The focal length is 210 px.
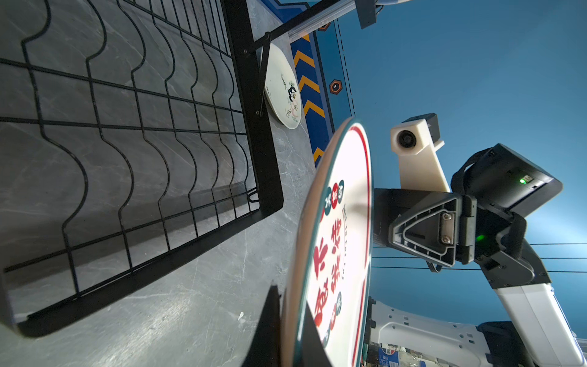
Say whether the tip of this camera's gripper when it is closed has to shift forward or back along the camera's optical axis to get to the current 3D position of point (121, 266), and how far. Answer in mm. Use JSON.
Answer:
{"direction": "forward", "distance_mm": 103}

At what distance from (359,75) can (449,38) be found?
237 millimetres

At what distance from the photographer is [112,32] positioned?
0.702ft

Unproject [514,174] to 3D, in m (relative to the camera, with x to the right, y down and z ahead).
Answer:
(0.247, -0.006, 0.222)

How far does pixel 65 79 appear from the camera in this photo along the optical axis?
0.178m

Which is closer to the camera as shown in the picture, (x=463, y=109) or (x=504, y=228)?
(x=504, y=228)

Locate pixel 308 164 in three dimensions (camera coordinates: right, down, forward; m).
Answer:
(0.071, -0.045, 0.658)

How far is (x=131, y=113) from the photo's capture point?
0.217 metres

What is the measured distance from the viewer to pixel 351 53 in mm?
664

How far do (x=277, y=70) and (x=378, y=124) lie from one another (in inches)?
14.15

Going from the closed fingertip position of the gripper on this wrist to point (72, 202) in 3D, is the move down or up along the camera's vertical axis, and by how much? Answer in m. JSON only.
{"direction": "up", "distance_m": 0.033}

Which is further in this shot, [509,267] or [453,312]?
[453,312]

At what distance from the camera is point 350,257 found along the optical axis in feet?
0.608

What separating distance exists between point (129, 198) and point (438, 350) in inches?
22.14

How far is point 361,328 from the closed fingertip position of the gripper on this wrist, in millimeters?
158

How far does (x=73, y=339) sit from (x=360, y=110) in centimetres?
74.6

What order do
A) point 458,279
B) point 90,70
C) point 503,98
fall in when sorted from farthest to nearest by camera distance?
point 458,279 → point 503,98 → point 90,70

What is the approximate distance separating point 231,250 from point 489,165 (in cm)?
35.5

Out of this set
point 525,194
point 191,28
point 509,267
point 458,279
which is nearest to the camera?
point 525,194

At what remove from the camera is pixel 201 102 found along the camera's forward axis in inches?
11.87

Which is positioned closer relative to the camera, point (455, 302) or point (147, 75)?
point (147, 75)

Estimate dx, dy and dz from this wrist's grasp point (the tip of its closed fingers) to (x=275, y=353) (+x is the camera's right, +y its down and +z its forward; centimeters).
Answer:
(-0.2, -0.4, -3.4)

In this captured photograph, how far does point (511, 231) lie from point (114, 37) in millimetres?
495

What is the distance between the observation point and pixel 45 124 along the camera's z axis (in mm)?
163

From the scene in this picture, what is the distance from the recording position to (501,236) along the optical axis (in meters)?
0.251

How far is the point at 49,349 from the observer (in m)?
0.152

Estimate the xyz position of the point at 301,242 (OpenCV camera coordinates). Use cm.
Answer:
(0.5, 2.1, 7.3)
